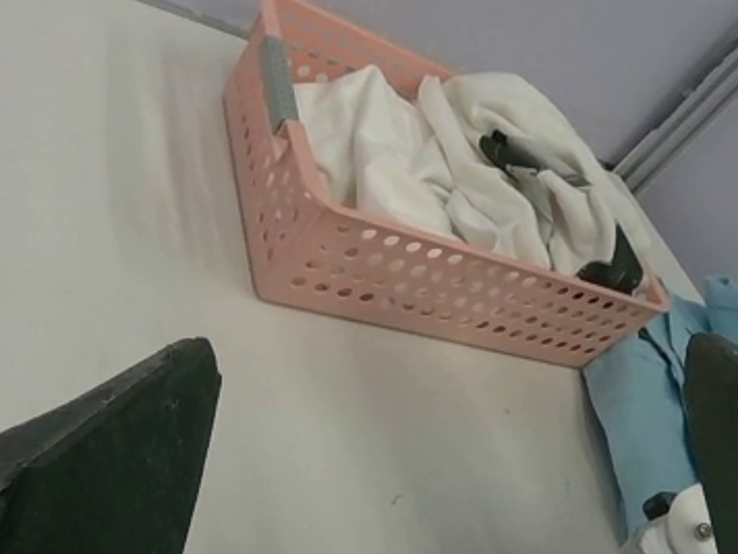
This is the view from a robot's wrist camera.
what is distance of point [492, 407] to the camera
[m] Roughly 0.502 metres.
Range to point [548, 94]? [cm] The depth is 83.7 centimetres.
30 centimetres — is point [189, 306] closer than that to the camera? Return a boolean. False
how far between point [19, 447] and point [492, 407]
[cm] That's roughly 42.2 centimetres.
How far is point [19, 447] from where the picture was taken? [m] I'd estimate 0.101 metres.
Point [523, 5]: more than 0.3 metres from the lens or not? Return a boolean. True
